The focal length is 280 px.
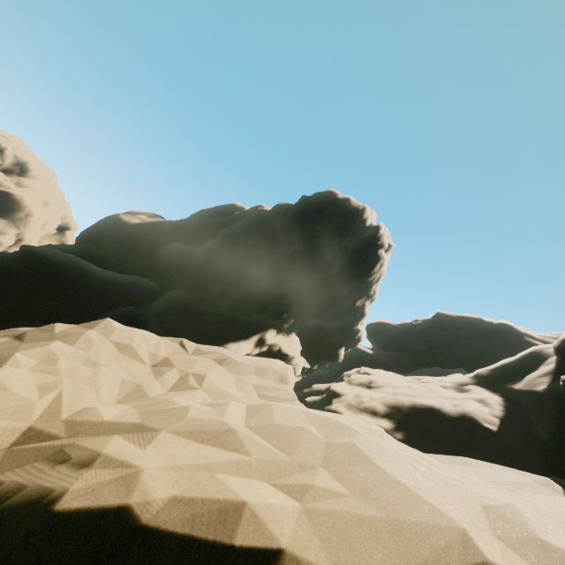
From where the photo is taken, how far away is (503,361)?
29.6 m

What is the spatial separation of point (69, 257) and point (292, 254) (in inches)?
764

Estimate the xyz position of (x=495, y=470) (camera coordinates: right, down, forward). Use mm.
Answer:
(2693, 2381, 3568)

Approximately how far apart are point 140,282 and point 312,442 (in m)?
28.7

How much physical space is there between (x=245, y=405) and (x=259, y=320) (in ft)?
72.5

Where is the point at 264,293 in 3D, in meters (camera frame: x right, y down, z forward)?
(-1.75, 1.07, 27.31)

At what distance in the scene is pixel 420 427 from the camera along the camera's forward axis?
73.2 feet

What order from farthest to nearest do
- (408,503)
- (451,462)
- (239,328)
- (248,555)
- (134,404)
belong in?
(239,328) > (451,462) > (134,404) > (408,503) > (248,555)

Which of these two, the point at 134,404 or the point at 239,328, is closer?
the point at 134,404

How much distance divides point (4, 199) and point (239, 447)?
310 feet

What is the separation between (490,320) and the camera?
4891 cm

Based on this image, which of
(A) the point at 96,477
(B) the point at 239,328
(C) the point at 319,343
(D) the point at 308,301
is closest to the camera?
(A) the point at 96,477

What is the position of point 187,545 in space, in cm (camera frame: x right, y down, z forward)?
(-58, 160, 172)

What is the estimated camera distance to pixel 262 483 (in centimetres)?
221

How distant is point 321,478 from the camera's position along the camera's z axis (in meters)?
2.34

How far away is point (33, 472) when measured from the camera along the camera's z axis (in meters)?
2.17

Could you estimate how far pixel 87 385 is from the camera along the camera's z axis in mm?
3287

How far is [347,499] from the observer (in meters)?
2.18

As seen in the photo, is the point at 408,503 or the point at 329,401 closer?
the point at 408,503

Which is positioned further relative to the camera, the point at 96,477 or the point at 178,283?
the point at 178,283

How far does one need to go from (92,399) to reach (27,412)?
1.92 ft

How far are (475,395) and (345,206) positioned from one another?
22.8m

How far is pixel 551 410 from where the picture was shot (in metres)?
19.1
